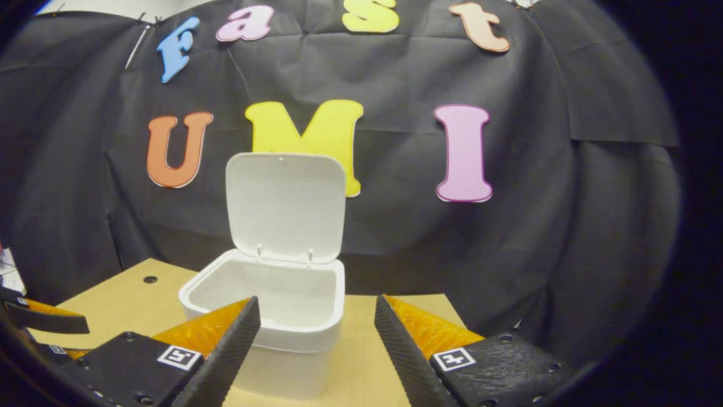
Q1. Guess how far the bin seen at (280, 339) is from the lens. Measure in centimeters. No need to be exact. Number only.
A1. 21

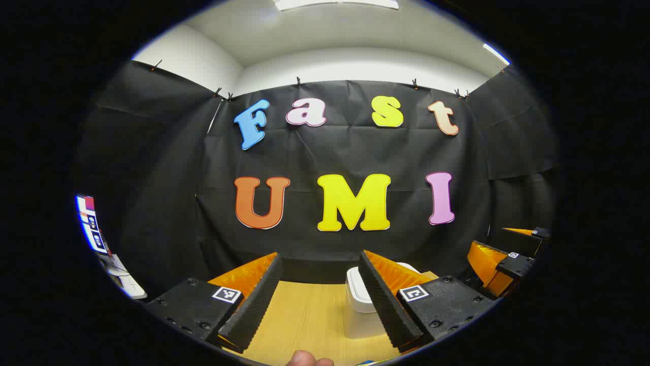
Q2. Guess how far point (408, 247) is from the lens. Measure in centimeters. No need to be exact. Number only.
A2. 66

